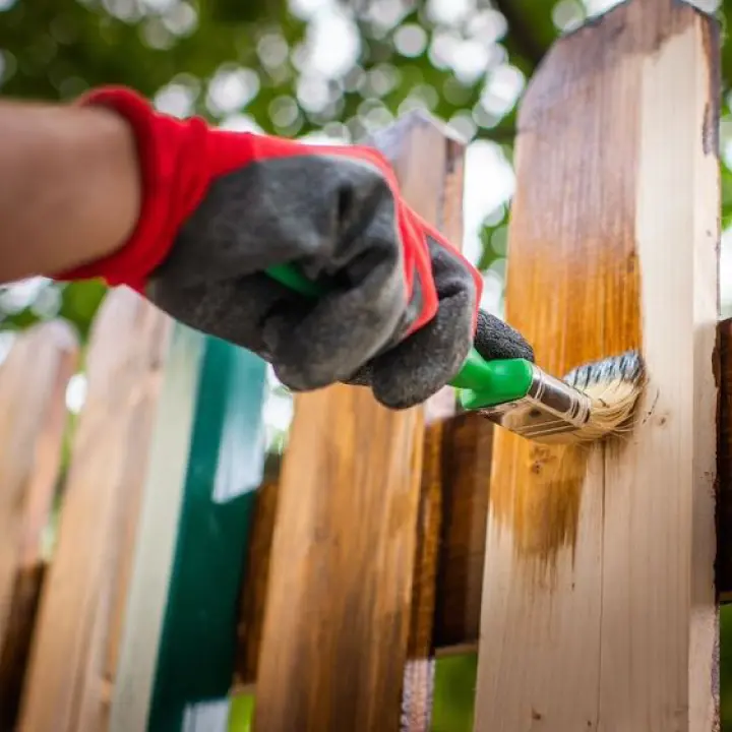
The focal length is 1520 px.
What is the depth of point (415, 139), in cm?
84.0
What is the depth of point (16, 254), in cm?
47.7
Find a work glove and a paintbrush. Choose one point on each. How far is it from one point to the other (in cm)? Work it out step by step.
Work glove: pixel (313, 231), depth ~ 50.9 cm
Paintbrush: pixel (535, 389), depth ~ 61.5 cm
Gap in the image plane ~ 10.2 cm
Depth gap = 61.5 - 50.9 = 10.6 cm
Straight-line distance = sqrt(gap in the image plane**2 + depth gap**2) = sqrt(10.2**2 + 10.6**2) = 14.7 cm
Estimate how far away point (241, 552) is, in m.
0.86
